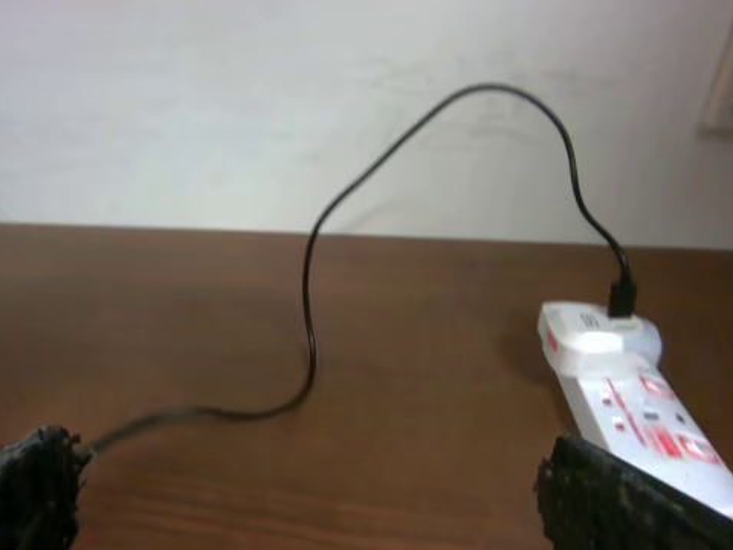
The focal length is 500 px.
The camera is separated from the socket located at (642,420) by 12.3 in.
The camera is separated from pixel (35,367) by 14.9 in.
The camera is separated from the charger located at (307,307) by 18.6 in.
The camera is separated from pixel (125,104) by 22.1 in.
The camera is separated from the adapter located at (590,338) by 13.8 in.
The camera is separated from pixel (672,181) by 23.1 in.
